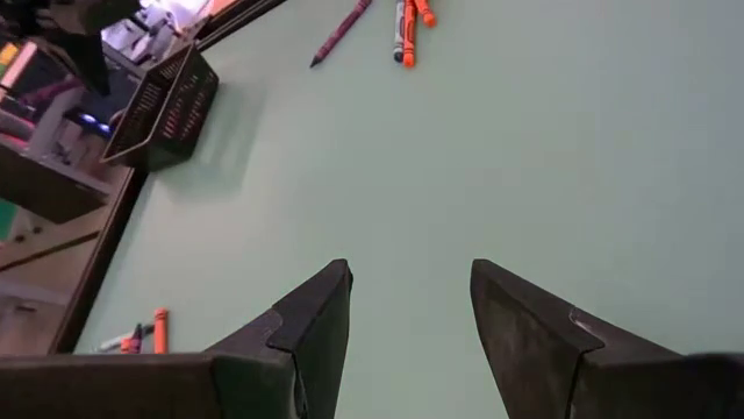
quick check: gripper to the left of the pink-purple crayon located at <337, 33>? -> no
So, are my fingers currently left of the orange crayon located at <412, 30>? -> yes
